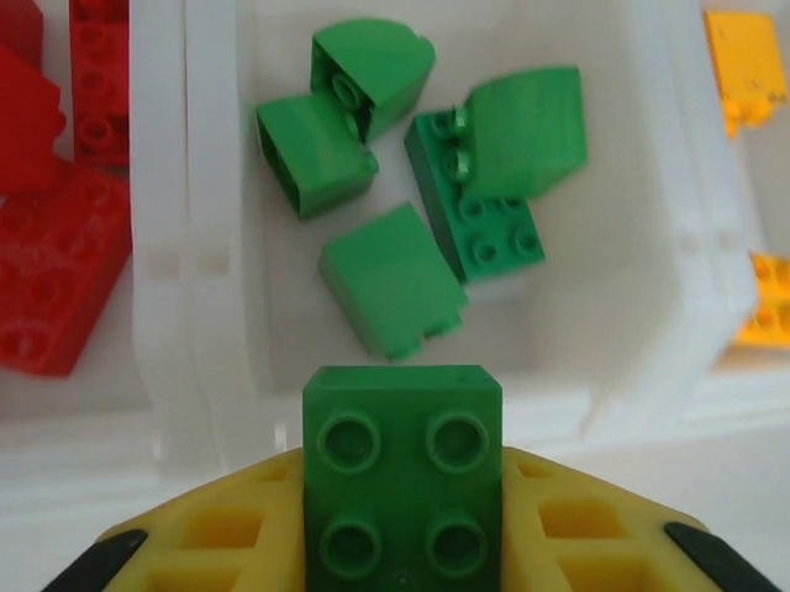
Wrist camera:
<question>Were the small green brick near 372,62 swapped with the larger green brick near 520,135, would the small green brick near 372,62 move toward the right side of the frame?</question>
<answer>yes</answer>
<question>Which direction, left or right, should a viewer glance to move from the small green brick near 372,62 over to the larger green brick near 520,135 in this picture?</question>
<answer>right</answer>
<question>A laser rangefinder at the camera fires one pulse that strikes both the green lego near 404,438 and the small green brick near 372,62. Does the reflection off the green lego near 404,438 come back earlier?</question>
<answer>yes</answer>
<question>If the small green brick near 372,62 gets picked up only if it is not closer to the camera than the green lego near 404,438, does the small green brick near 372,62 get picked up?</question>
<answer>yes</answer>
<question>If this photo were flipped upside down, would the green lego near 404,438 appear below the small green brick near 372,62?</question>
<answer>no</answer>
